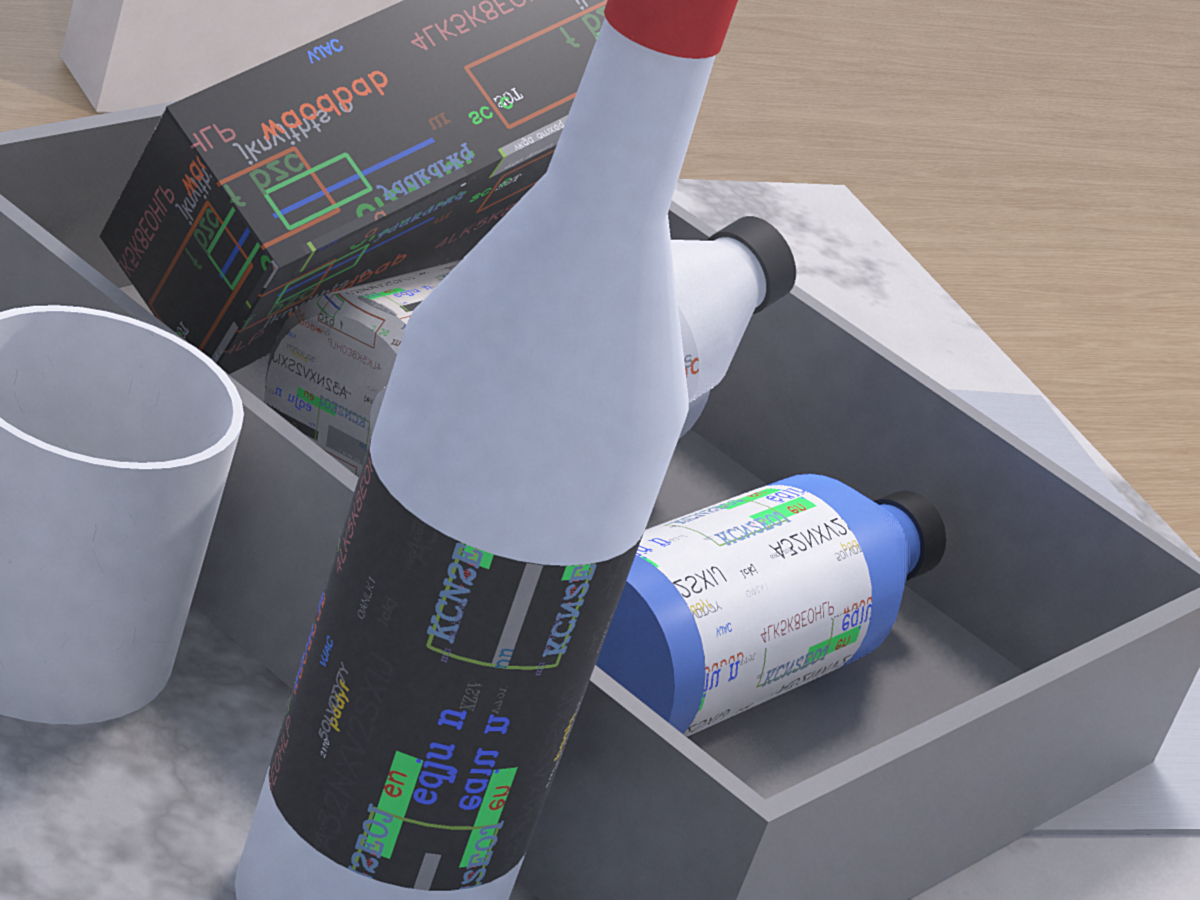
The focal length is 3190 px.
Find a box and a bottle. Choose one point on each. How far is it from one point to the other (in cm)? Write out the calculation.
Box: pixel (346, 163), depth ≈ 101.8 cm
Bottle: pixel (764, 595), depth ≈ 99.8 cm
Difference across the image ≈ 19.1 cm
Depth difference = 101.8 − 99.8 = 2.0 cm
Total distance = √(difference across the image² + depth difference²) = √(19.1² + 2.0²) = 19.2 cm
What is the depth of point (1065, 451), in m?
1.28
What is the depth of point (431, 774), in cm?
84.2
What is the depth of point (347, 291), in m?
1.03
